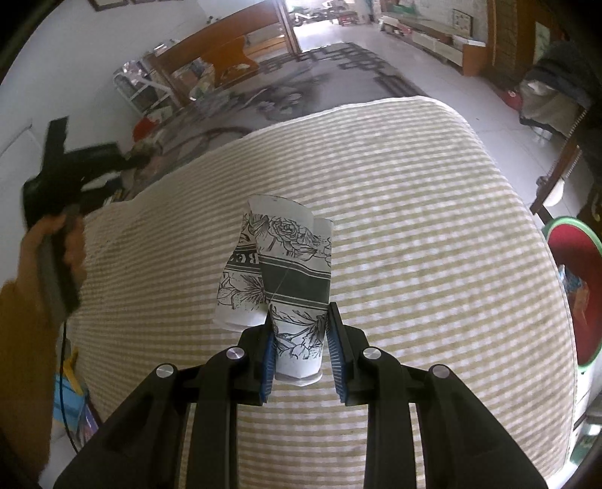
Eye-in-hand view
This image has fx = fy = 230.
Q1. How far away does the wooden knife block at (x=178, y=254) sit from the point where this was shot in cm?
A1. This photo doesn't show any wooden knife block.

Q2. Is the spot at pixel (x=195, y=167) farther from the camera than the bed cover at (x=414, y=188), or is it the other way around?
A2. the spot at pixel (x=195, y=167)

